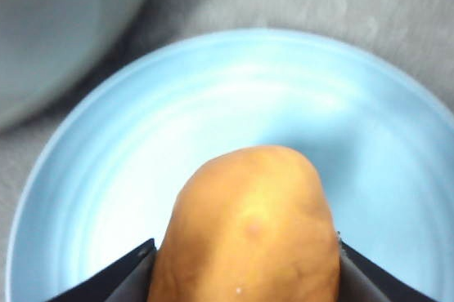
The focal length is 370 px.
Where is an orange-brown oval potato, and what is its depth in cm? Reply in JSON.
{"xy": [246, 270], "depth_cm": 8.7}
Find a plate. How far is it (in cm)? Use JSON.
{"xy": [410, 183], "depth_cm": 16.0}
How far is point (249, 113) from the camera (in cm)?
17.1
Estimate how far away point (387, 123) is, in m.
0.160
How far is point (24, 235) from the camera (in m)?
0.156
